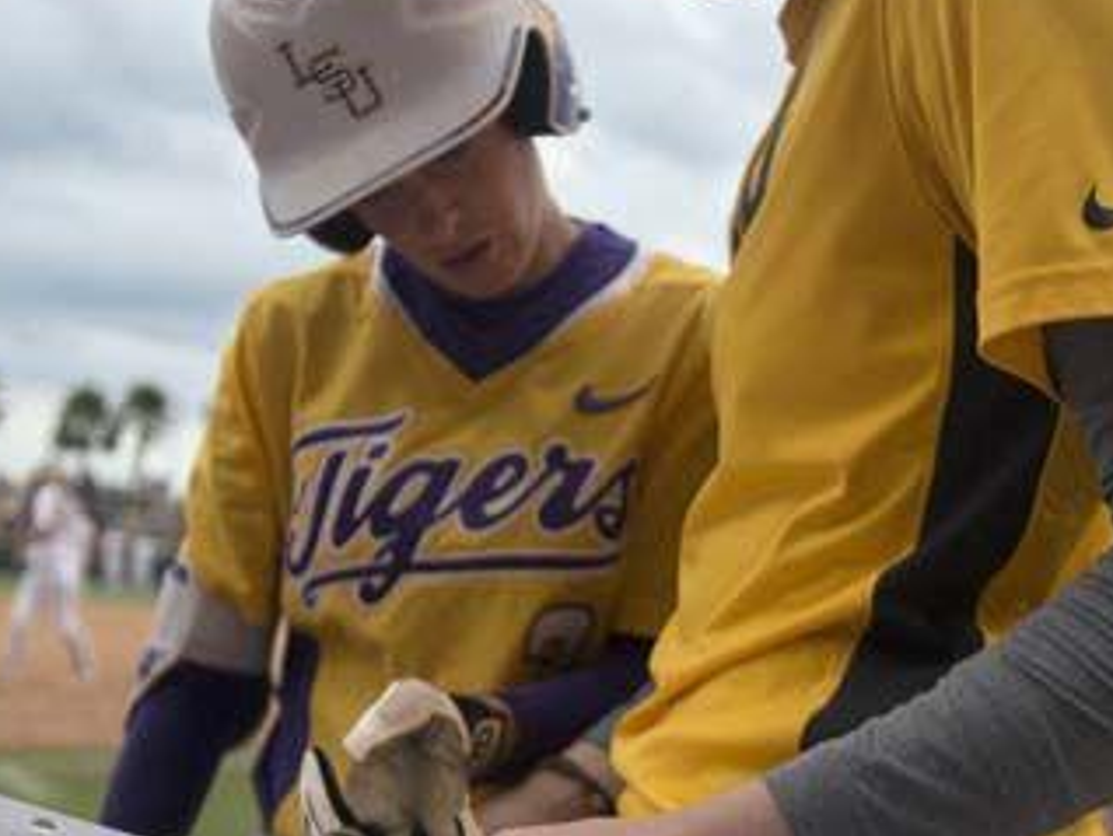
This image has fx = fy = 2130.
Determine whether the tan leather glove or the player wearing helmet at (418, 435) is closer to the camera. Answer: The tan leather glove.
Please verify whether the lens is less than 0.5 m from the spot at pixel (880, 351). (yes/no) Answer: No
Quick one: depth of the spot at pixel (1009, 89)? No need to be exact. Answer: It's 1.1 m away.
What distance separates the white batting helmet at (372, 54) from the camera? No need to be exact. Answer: Depth: 1.7 m.
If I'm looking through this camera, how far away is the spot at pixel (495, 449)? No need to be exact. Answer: The depth is 1.7 m.
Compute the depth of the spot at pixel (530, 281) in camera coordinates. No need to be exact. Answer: Roughly 1.8 m from the viewpoint.
